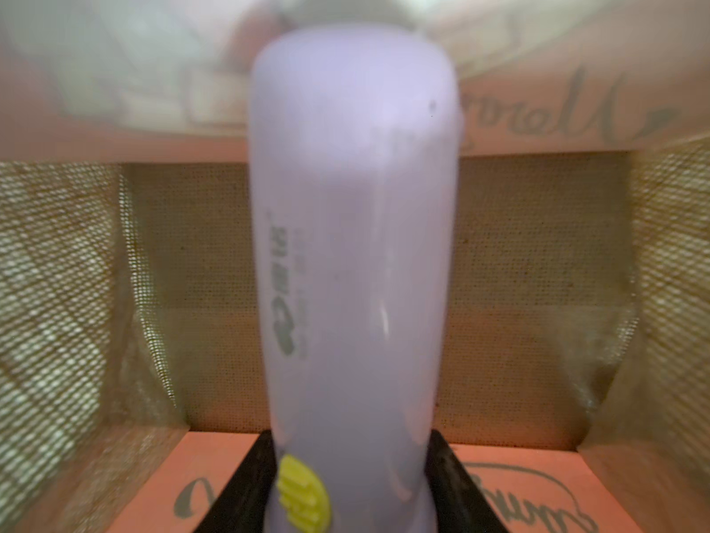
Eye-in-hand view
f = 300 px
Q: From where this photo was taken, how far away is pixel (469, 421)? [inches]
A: ~6 inches
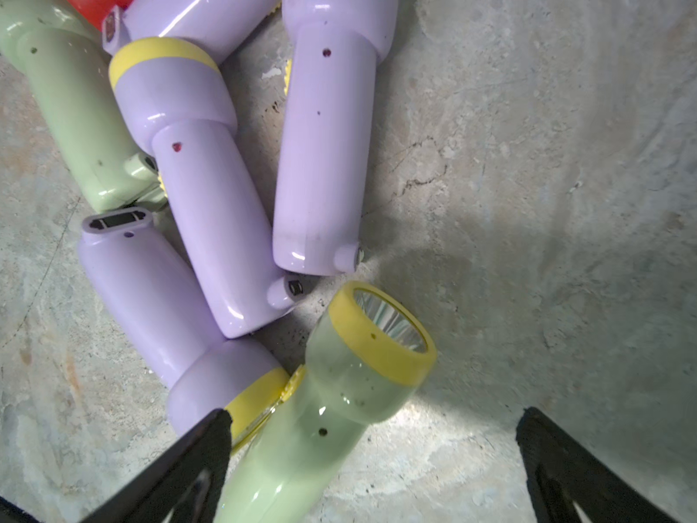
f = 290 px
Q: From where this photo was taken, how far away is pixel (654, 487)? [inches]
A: ~4 inches
